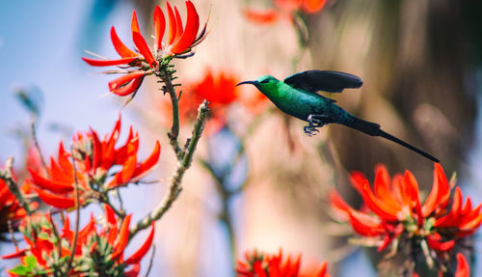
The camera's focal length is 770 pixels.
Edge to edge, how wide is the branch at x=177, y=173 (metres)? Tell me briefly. The branch at x=177, y=173 is roughly 0.010 m across.
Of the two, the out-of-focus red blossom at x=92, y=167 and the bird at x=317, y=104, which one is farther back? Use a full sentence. Of the out-of-focus red blossom at x=92, y=167 and the bird at x=317, y=104, the camera is farther from the out-of-focus red blossom.
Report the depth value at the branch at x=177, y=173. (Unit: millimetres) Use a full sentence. The z-distance from the camera to the branch at x=177, y=173 is 870 mm.
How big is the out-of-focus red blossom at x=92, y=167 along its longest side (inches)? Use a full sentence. The true length of the out-of-focus red blossom at x=92, y=167, not its pixel size, is 6.4 in.
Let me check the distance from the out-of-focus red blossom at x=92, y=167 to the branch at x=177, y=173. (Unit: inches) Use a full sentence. The distance separating the out-of-focus red blossom at x=92, y=167 and the branch at x=177, y=173 is roughly 5.5 in.
